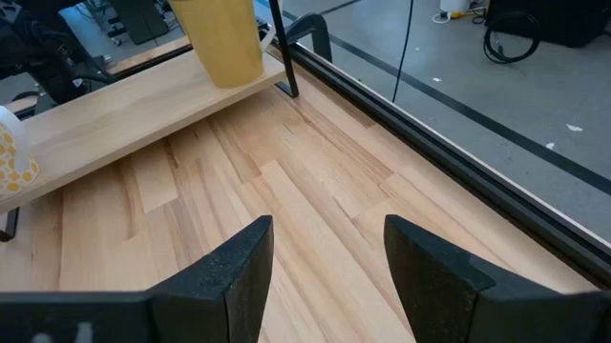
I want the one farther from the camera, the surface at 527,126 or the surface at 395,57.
the surface at 395,57
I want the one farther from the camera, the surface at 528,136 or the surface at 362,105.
the surface at 528,136
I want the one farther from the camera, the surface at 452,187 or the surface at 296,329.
the surface at 452,187
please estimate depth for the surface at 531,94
around 1.57m
